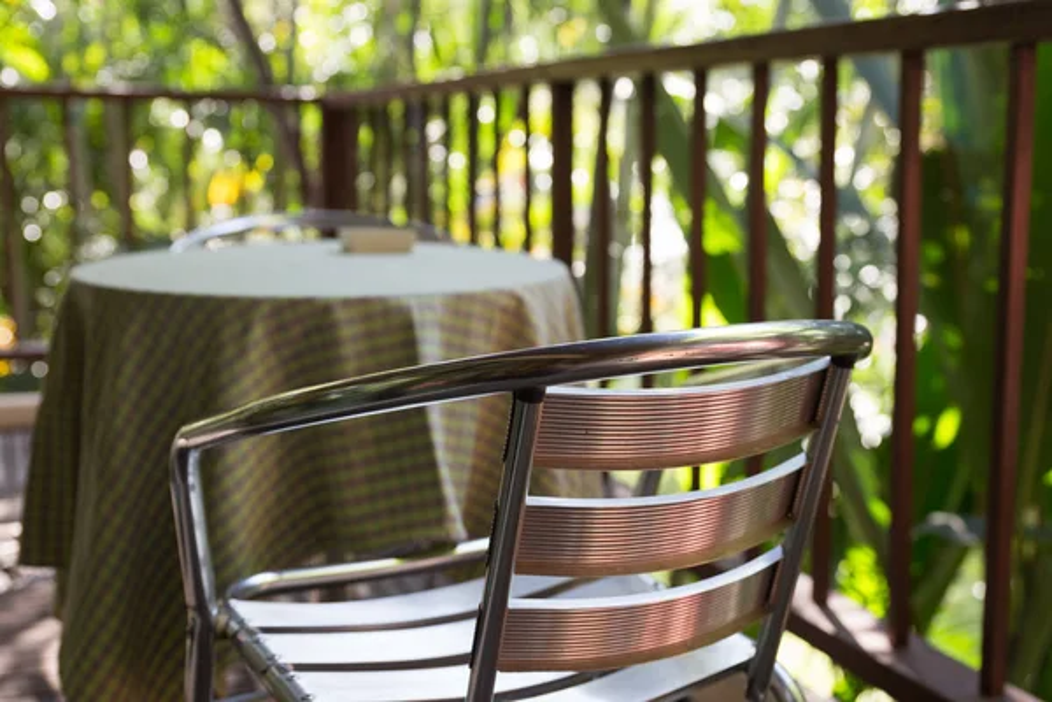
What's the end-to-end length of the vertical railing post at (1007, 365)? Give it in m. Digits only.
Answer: 0.8
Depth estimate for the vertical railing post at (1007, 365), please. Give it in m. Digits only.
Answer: 2.4
